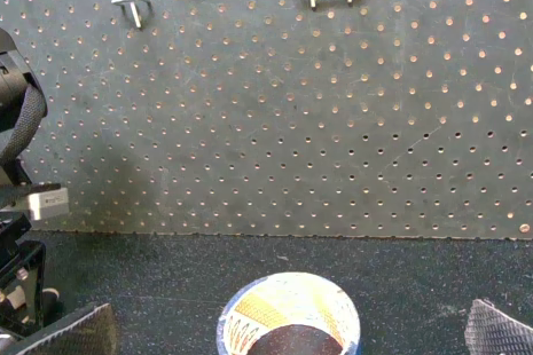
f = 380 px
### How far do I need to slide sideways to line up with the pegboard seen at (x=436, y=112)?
right by 11.3 cm

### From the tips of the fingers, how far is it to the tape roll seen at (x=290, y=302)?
18.2 cm

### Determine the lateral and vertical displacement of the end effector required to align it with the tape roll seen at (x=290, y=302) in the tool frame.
left by 0.4 cm and down by 12.8 cm

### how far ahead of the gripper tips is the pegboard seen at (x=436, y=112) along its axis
23.1 cm

